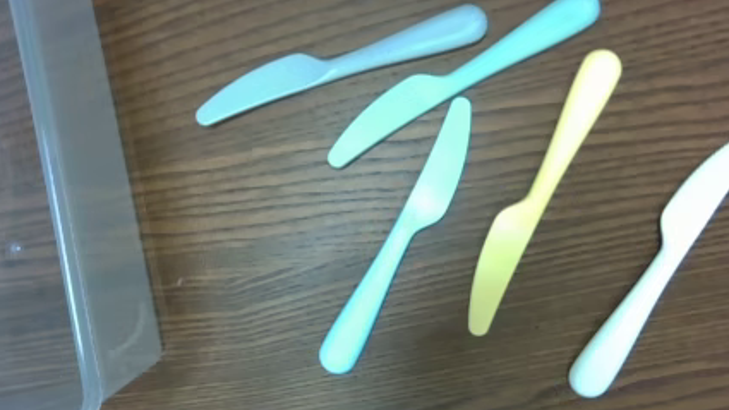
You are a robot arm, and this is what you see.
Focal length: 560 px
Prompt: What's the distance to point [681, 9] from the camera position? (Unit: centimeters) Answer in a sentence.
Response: Relative to the camera, point [681, 9] sits at a depth of 32.0 centimeters.

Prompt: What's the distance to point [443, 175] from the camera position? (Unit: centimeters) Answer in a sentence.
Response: Relative to the camera, point [443, 175] sits at a depth of 31.9 centimeters.

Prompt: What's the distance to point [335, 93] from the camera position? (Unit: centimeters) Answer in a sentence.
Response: Relative to the camera, point [335, 93] sits at a depth of 33.0 centimeters.

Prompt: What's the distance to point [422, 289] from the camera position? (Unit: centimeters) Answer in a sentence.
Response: Relative to the camera, point [422, 289] sits at a depth of 32.0 centimeters.

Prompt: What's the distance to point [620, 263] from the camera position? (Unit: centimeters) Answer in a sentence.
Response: Relative to the camera, point [620, 263] sits at a depth of 31.4 centimeters.

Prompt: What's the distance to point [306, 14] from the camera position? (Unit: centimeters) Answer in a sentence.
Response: Relative to the camera, point [306, 14] sits at a depth of 33.3 centimeters.

